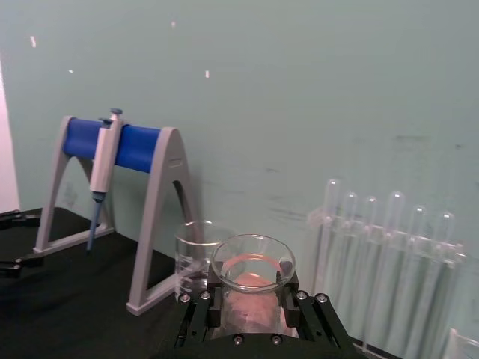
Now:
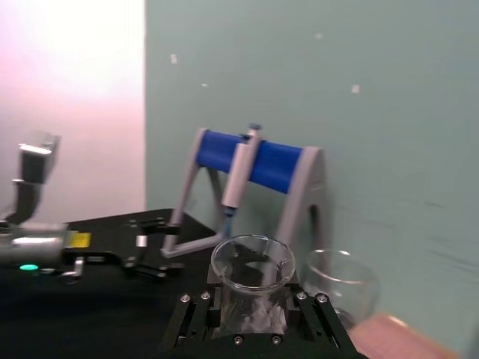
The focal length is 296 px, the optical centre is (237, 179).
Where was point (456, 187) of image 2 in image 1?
[285, 154]
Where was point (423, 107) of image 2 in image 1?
[258, 89]
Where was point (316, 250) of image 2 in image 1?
[185, 224]
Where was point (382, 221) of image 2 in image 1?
[238, 190]
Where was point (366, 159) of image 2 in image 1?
[221, 137]
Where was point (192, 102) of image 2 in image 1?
[60, 89]
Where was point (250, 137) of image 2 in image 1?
[112, 122]
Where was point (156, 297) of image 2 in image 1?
[23, 296]
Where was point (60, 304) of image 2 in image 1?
out of view
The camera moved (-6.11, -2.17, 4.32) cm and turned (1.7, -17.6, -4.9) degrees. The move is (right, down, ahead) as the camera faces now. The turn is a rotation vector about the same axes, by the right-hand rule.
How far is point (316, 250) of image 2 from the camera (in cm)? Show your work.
Same point in image 1: (185, 224)
Lens distortion: small
Corrected for the turn = (185, 224) rotated by (-1.7, 17.6, 4.9) degrees = (273, 232)
Disparity in x = 273 − 316 = -43 px
Pixels from centre = 273 − 237 = 36 px
Depth = (focal length × move right − pixels from centre × move ahead) ÷ disparity = (296 × (-6.11) − 36 × 4.32) ÷ (-43) = (-1808.56 − 155.52) ÷ (-43) = -1964.08 ÷ (-43) = 45.7 cm
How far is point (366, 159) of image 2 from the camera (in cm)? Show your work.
Same point in image 1: (221, 137)
Lens distortion: small
Corrected for the turn = (221, 137) rotated by (-1.7, 17.6, 4.9) degrees = (317, 147)
Disparity in x = 317 − 366 = -49 px
Pixels from centre = 317 − 237 = 80 px
Depth = (focal length × move right − pixels from centre × move ahead) ÷ disparity = (296 × (-6.11) − 80 × 4.32) ÷ (-49) = (-1808.56 − 345.6) ÷ (-49) = -2154.16 ÷ (-49) = 44.0 cm
